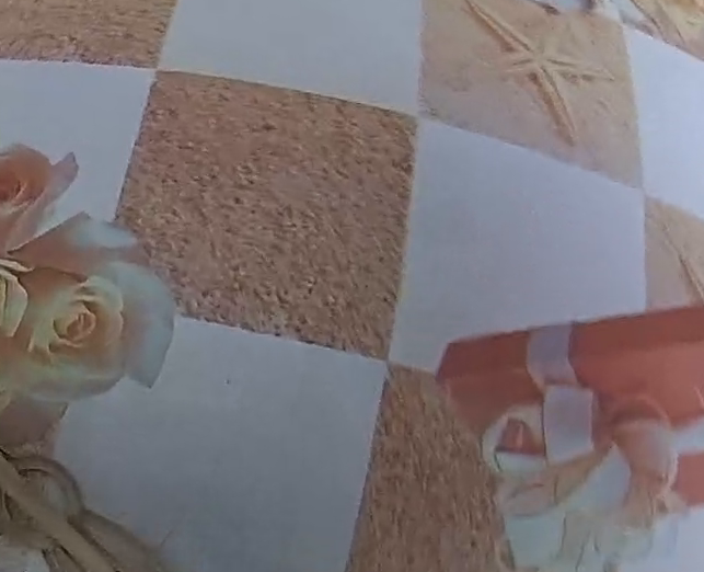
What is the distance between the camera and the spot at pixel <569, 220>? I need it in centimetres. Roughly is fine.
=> The z-distance from the camera to the spot at pixel <569, 220> is 17 cm.
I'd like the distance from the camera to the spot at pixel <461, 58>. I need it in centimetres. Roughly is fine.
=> The range from the camera to the spot at pixel <461, 58> is 18 cm.
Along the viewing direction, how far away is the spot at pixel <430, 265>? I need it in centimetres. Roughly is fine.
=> Seen from the camera, the spot at pixel <430, 265> lies at a depth of 16 cm.
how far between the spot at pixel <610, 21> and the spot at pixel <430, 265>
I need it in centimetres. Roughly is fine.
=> The straight-line distance between the spot at pixel <610, 21> and the spot at pixel <430, 265> is 12 cm.
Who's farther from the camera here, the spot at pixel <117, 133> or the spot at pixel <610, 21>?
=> When the spot at pixel <117, 133> and the spot at pixel <610, 21> are compared by camera distance, the farther is the spot at pixel <610, 21>.
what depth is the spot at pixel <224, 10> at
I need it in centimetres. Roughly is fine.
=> The estimated depth of the spot at pixel <224, 10> from the camera is 17 cm.
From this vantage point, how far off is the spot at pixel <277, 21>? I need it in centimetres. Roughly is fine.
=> From the lens, the spot at pixel <277, 21> is about 18 cm away.
